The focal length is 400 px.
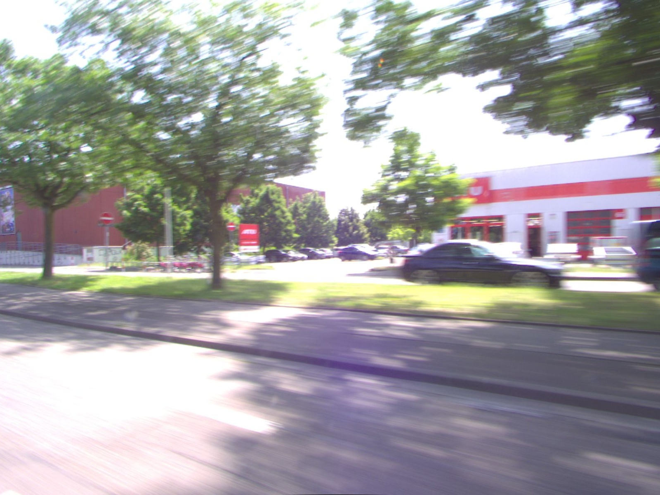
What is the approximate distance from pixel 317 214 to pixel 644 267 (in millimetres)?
51285

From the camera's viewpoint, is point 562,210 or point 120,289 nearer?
point 120,289

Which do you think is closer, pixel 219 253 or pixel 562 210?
pixel 219 253

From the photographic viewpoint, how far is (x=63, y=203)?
20.6 m

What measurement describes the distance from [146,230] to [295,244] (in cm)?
2960

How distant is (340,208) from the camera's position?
70.4m

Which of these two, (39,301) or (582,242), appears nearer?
(39,301)

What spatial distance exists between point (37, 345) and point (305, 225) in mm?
51758

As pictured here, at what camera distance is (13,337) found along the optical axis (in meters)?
7.76

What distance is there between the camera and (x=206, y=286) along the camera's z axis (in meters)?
14.1

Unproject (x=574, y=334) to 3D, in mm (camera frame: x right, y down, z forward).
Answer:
(3772, 1295, 6177)

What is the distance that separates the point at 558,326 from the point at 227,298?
8024mm

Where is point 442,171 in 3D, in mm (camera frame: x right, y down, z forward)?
(5945, -3870, 21413)

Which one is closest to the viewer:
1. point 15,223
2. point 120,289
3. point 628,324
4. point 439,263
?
point 628,324

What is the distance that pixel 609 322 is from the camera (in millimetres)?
6668

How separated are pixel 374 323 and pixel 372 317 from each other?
20.7 inches

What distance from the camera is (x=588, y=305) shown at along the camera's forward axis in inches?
314

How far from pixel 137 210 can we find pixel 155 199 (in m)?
1.83

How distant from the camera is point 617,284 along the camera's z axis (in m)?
13.8

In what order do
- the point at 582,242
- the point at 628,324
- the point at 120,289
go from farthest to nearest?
the point at 582,242 → the point at 120,289 → the point at 628,324

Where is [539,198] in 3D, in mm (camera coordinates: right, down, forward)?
(16011, -3624, 30811)

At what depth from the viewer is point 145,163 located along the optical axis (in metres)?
15.0

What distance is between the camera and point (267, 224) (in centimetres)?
5090
